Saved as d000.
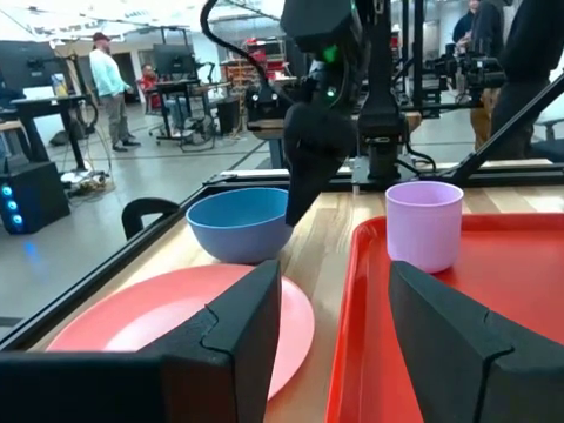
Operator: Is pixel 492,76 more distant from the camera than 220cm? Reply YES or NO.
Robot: NO.
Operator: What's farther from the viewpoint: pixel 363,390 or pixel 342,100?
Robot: Pixel 342,100.
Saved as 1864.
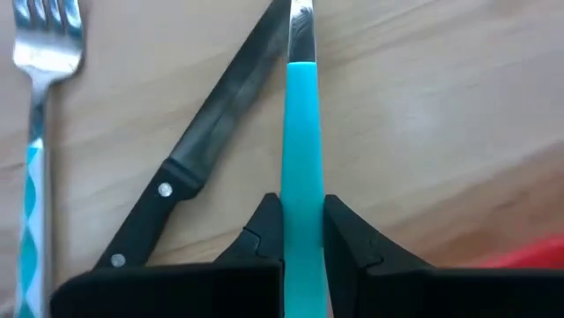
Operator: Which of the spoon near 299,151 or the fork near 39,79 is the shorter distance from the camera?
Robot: The spoon.
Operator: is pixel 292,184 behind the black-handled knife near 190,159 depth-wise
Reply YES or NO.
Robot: NO.
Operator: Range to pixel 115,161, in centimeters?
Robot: 13.2cm.
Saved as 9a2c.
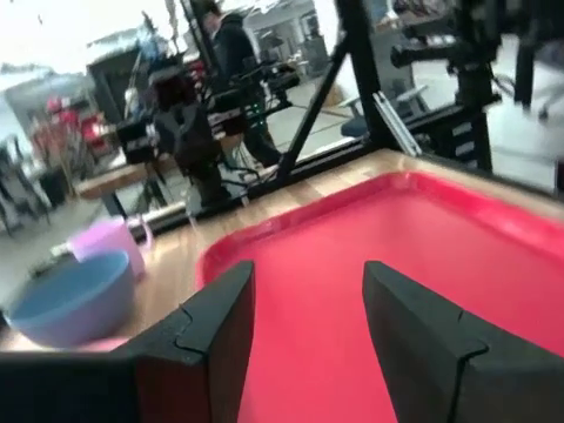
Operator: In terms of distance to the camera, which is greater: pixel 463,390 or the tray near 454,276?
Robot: The tray near 454,276.
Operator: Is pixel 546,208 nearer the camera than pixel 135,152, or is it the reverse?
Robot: Pixel 546,208.
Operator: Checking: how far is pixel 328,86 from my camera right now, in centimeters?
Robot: 72.5cm.
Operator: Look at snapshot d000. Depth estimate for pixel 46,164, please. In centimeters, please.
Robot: 330.1cm.
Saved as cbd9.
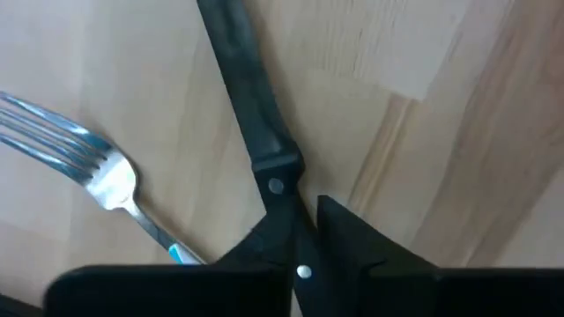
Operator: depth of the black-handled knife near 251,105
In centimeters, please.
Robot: 10.5cm.
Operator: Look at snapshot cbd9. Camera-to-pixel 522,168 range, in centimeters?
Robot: 10.7cm.
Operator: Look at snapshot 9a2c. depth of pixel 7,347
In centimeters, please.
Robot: 52.4cm.
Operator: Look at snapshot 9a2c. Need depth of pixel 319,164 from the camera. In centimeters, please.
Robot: 78.5cm.
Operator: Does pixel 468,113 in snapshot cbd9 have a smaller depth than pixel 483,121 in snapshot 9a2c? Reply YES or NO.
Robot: YES.
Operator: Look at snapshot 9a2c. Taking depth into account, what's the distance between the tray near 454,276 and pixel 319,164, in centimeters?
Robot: 45.9cm.
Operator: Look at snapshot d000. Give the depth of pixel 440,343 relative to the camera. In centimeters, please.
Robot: 7.4cm.
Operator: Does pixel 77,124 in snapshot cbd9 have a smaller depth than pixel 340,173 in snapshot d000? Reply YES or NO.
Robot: YES.
